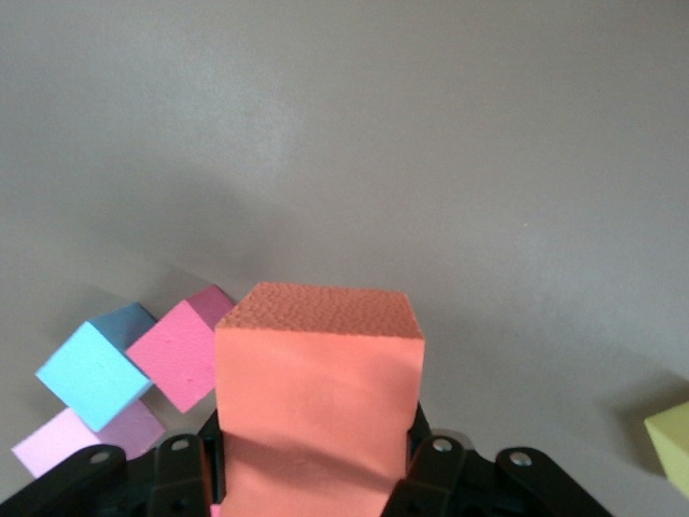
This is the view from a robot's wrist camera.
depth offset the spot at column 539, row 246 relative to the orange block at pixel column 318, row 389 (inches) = 8
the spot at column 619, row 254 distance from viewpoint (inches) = 13
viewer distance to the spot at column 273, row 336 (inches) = 4
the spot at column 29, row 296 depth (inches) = 14
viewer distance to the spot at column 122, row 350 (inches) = 11
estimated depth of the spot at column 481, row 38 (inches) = 12
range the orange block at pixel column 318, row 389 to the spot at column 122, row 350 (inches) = 9
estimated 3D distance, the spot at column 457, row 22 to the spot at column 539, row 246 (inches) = 7
